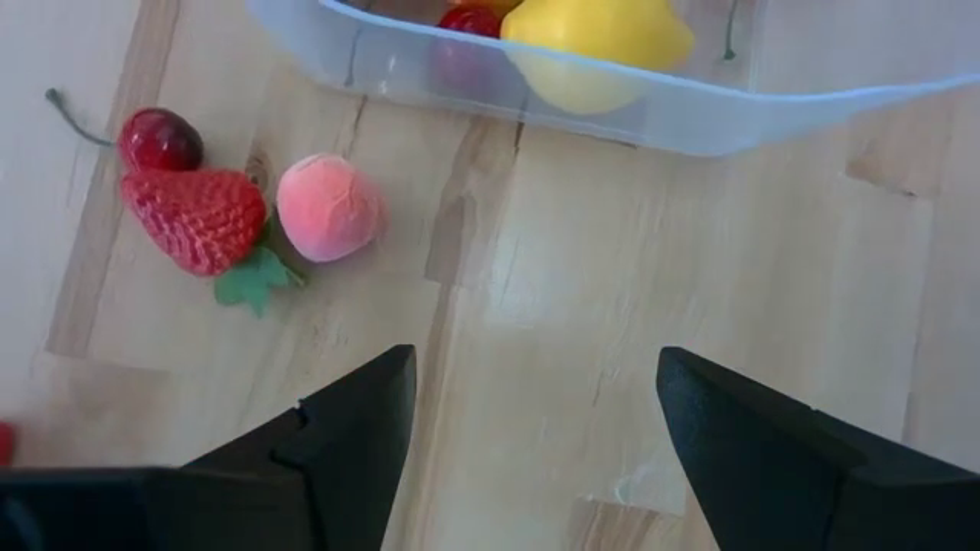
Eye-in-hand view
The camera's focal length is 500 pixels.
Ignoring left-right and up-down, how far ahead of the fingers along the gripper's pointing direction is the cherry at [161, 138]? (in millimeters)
Around 54 mm.

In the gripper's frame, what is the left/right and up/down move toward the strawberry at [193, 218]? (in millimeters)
Left 92 mm, then up 26 mm.

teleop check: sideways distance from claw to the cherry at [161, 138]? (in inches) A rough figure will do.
Left 4 in.

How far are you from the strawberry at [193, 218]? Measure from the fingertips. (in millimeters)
Around 102 mm.

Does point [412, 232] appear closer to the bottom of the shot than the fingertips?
No.

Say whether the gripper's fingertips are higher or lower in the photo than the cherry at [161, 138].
Lower.

